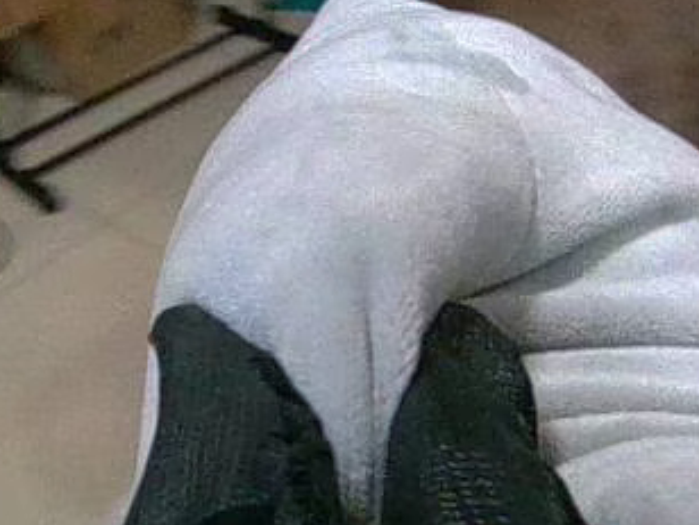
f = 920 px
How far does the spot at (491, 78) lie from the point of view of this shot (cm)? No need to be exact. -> 12 cm
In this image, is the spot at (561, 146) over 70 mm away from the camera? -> Yes
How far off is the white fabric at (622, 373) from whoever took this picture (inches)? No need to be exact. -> 4 in
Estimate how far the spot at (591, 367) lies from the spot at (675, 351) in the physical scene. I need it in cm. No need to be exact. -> 1 cm
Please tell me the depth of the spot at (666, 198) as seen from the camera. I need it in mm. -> 120 mm
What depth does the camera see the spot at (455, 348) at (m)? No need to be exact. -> 0.08 m
